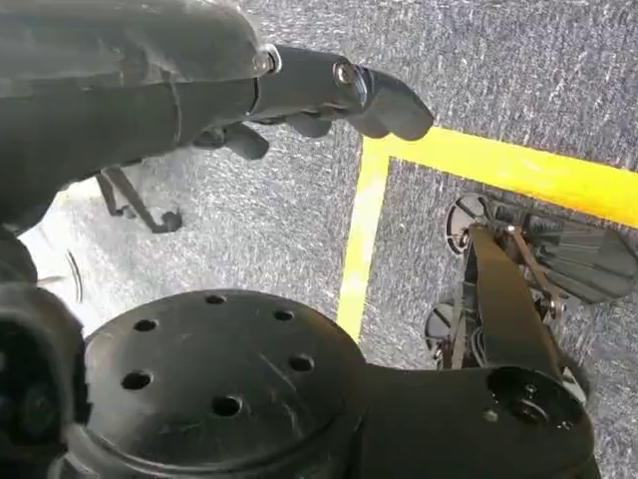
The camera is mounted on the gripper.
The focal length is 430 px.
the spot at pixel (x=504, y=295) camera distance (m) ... 0.357
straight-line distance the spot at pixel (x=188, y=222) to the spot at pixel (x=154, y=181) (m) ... 0.266
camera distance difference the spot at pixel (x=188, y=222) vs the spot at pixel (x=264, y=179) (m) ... 0.339
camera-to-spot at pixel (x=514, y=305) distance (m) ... 0.341
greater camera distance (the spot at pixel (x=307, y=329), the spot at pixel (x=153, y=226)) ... spot at pixel (x=153, y=226)
